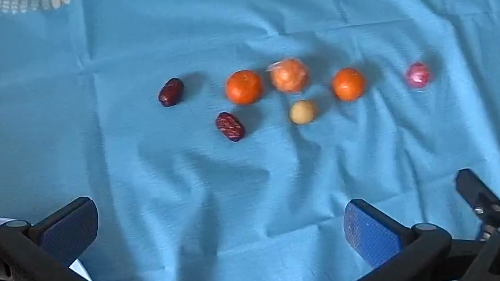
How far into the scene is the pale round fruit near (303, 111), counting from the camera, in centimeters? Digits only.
38.8
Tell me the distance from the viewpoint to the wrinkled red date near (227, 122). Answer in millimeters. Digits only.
377
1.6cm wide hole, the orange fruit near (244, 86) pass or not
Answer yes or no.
no
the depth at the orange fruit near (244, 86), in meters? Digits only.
0.388
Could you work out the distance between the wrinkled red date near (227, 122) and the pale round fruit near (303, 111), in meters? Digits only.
0.081
